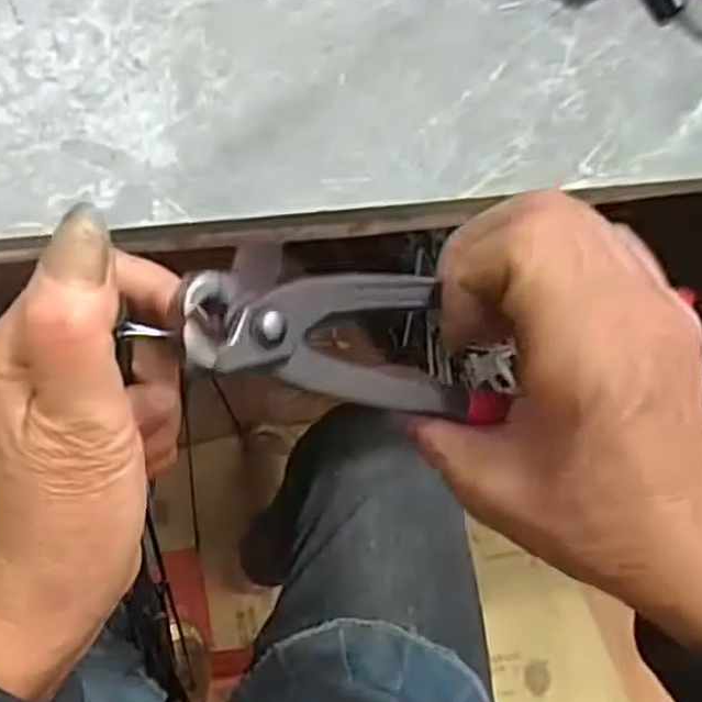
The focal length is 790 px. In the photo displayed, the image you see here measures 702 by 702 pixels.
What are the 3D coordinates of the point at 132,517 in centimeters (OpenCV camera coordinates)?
(-6.2, 4.7, 21.4)

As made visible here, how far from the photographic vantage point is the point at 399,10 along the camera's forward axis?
16.13 inches

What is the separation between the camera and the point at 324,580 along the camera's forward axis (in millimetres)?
542

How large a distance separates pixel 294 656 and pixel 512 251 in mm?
354

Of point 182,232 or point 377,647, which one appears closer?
point 182,232

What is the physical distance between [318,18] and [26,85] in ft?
0.439

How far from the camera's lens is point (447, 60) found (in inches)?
15.99

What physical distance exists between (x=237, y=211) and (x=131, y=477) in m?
0.167

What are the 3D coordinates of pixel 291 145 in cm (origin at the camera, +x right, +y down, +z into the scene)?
(-3.0, -8.6, 37.1)

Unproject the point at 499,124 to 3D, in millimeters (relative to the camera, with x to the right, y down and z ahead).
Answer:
(59, -94, 403)

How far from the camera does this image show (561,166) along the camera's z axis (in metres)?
0.405

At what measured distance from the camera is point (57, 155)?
339mm

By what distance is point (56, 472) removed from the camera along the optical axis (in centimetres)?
20.1

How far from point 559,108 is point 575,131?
0.013 m

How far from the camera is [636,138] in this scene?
421 mm

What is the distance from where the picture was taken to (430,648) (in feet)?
1.615

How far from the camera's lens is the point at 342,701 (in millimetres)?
465

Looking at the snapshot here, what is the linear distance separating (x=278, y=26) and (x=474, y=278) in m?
0.198

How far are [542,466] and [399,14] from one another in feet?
0.807
